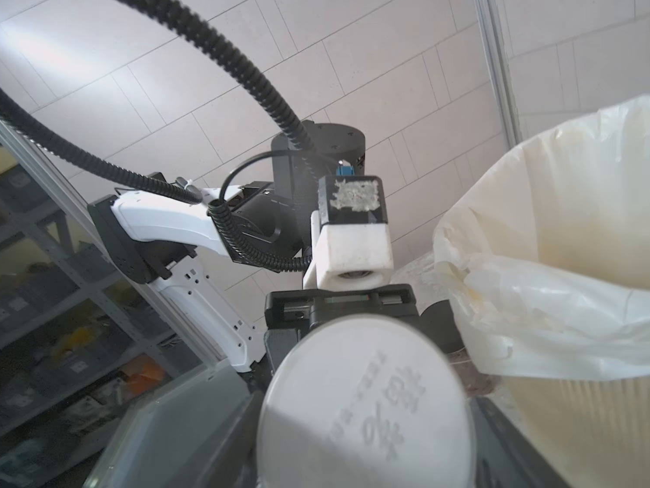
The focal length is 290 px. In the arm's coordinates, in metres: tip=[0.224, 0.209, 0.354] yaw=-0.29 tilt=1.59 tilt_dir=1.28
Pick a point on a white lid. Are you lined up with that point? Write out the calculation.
White lid: pixel (363, 399)
Spot straight below the gripper: (366, 410)
Error right in the picture ≈ 0.005 m
Error up in the picture ≈ -0.009 m, ignoring height (the point only appears above the landing spot because of the viewpoint)
Picture right, in the arm's axes = (cos(yaw), sin(yaw)) = (cos(-0.29), sin(-0.29)) = (0.958, -0.286)
Picture up, in the arm's axes = (-sin(yaw), cos(yaw)) = (0.286, 0.958)
Move = error right * picture right + error up * picture up = 0.005 * (0.958, -0.286) + (-0.009) * (0.286, 0.958) = (0.002, -0.010) m
Goal = tip + move = (0.224, 0.209) + (0.002, -0.010) = (0.226, 0.199) m
Length of the move = sqrt(0.002^2 + (-0.010)^2) = 0.010 m
Lined up (within 0.02 m)? 0.010 < 0.02, so yes
